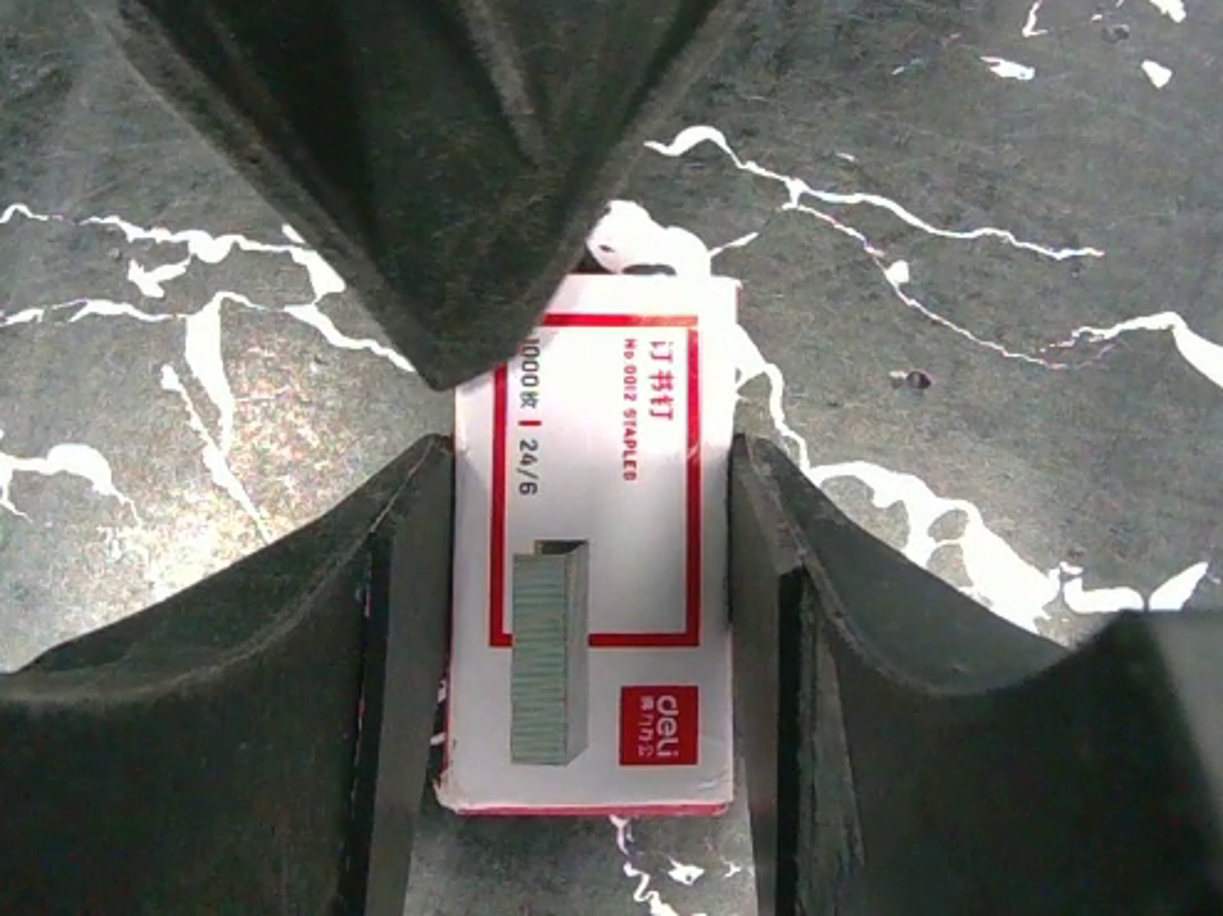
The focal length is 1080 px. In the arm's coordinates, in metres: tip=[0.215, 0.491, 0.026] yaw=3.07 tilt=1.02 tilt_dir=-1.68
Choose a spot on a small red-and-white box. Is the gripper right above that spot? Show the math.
Small red-and-white box: pixel (605, 583)
Spot straight below the gripper: (589, 459)
Gap right in the image ~ 0.002 m
Gap up in the image ~ -0.016 m
Image right, in the arm's axes = (cos(yaw), sin(yaw)) = (cos(3.07), sin(3.07)) = (-0.997, 0.072)
Image up, in the arm's axes = (-sin(yaw), cos(yaw)) = (-0.072, -0.997)
Move = gap right * image right + gap up * image up = 0.002 * (-0.997, 0.072) + (-0.016) * (-0.072, -0.997) = (-0.001, 0.016) m
Target = tip + move = (0.215, 0.491) + (-0.001, 0.016) = (0.214, 0.507) m
Distance to move = sqrt((-0.001)**2 + 0.016**2) = 0.016 m
Lined up (within 0.02 m)? 0.016 < 0.02, so yes
